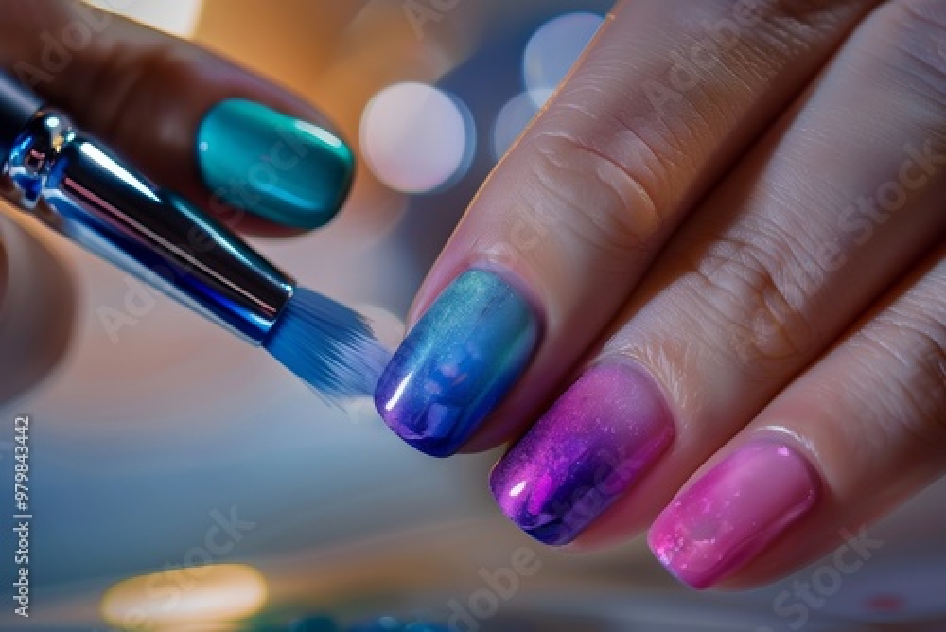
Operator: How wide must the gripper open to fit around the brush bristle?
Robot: 7 millimeters.
